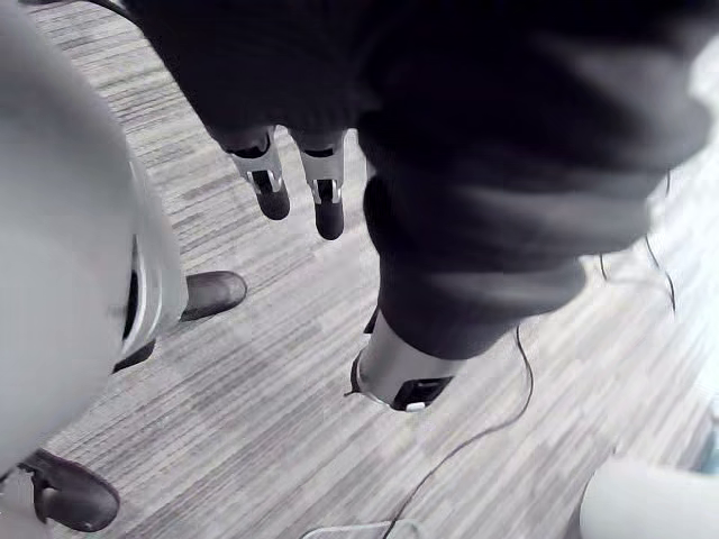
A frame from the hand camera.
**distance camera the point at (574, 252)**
I'd say 0.078 m.

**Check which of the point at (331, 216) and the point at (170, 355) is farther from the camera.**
My answer is the point at (170, 355).

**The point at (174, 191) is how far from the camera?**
About 0.576 m from the camera.

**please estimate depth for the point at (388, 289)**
0.100 m from the camera.

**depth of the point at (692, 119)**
About 0.061 m.

